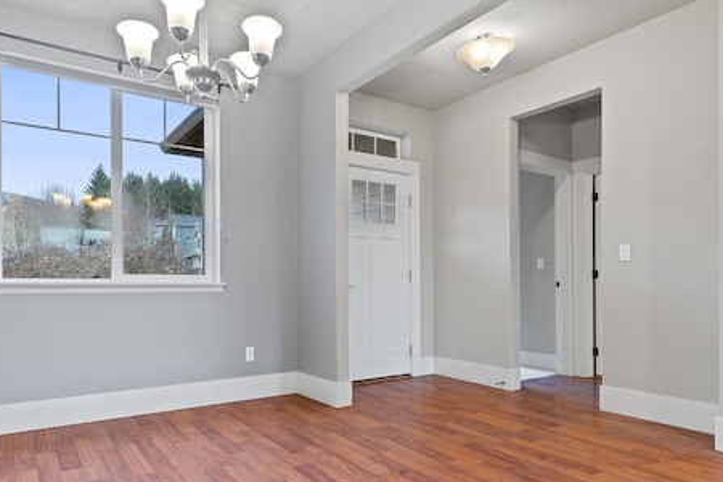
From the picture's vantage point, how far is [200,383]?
3555 mm

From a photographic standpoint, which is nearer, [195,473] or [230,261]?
[195,473]

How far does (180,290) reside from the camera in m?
3.52

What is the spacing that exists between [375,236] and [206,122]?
190 cm

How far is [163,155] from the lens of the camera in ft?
11.8

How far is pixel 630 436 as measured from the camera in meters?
3.11

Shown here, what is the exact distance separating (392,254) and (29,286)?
10.4 feet

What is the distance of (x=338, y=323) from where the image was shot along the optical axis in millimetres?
3750

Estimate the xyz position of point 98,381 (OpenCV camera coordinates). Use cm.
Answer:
(-183, 97, 311)

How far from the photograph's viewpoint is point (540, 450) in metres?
2.79

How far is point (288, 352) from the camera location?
161 inches

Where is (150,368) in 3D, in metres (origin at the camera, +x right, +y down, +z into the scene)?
(-1.56, 0.94, 3.34)

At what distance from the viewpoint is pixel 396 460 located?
100 inches

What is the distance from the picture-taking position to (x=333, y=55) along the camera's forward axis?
12.8 feet

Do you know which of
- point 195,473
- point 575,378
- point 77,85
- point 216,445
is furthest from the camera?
point 575,378

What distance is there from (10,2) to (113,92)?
76 cm

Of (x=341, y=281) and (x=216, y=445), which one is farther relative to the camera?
(x=341, y=281)

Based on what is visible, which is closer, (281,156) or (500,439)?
(500,439)

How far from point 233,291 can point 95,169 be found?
135 cm

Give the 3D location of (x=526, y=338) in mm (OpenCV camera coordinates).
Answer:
(1929, 1174, 5919)

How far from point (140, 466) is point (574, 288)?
4.47 m

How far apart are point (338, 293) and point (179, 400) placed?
1.46m

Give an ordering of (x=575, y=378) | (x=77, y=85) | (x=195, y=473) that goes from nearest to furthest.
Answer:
(x=195, y=473) < (x=77, y=85) < (x=575, y=378)
